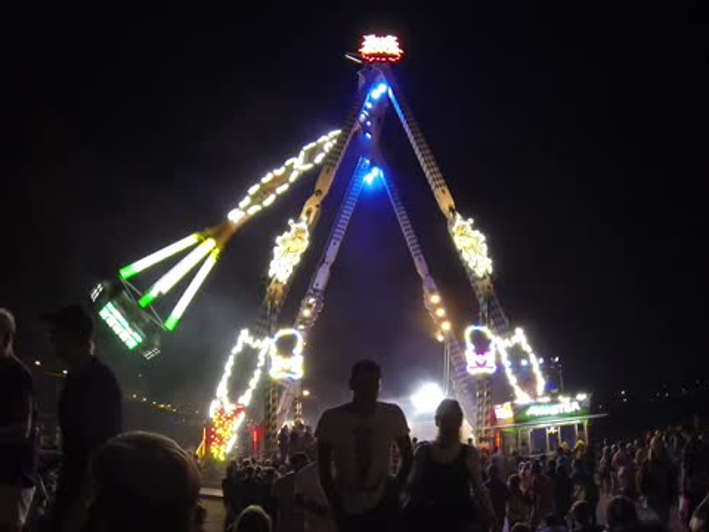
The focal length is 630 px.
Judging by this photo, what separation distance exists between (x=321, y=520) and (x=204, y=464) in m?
29.5

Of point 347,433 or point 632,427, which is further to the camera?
point 632,427

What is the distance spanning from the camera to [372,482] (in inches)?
174

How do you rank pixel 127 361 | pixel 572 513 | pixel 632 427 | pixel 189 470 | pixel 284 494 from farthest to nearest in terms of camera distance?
pixel 127 361 > pixel 632 427 > pixel 284 494 > pixel 572 513 > pixel 189 470

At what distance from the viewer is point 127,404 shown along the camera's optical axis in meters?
50.7

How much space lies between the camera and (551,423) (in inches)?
1252

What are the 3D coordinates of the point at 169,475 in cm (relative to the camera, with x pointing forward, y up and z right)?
(197, -65, -57)

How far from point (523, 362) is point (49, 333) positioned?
1555 inches

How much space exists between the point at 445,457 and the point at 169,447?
3239mm

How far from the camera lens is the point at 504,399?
176ft

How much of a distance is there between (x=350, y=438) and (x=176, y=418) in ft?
184

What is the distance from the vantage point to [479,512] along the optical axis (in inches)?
186

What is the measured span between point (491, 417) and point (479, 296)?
8344mm

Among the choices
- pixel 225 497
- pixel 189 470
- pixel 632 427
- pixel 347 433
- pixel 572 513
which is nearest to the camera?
pixel 189 470

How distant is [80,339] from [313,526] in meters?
2.41

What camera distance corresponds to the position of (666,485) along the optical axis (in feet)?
34.4

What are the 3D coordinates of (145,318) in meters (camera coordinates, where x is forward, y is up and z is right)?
(40.50, -3.31, -13.19)

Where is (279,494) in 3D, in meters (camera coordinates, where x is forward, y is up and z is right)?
(9.26, -3.34, -1.08)

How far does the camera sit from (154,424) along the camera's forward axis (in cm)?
5272

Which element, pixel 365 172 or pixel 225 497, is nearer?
pixel 225 497

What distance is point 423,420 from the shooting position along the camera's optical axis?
54.8m

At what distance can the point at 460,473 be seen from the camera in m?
4.82

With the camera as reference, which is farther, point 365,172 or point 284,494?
point 365,172
